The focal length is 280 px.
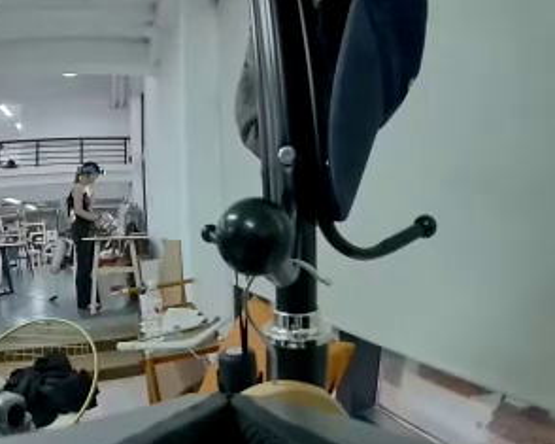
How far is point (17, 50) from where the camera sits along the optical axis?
1.811 metres

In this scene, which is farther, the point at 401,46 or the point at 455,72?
the point at 455,72

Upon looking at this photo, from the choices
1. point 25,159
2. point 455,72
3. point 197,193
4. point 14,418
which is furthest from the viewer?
point 25,159

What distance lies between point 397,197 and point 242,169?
2.937 ft

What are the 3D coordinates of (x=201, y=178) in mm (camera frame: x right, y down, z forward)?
(-429, -252, 1579)

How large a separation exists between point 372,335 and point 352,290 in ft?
0.425

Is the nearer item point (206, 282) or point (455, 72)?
point (455, 72)

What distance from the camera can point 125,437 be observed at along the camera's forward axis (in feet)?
0.190

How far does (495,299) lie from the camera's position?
0.446 m

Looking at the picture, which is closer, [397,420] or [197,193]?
[397,420]

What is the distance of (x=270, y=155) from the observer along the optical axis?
0.204 metres

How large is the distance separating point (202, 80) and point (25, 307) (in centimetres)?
312.2

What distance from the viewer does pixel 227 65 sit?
153.7 centimetres

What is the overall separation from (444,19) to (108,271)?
114.32 inches

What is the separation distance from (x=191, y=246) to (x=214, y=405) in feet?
5.037

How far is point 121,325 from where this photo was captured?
213.5cm

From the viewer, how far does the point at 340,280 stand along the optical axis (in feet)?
2.570

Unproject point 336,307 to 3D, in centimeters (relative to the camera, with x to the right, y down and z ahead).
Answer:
(17.3, 23.8, 79.2)

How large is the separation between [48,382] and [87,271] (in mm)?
2198

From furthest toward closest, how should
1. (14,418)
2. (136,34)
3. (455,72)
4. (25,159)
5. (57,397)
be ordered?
(25,159), (136,34), (57,397), (455,72), (14,418)

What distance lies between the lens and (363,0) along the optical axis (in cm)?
14.6

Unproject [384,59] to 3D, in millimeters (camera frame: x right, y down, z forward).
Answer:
(66, -97, 161)

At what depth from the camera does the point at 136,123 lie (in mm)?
3412
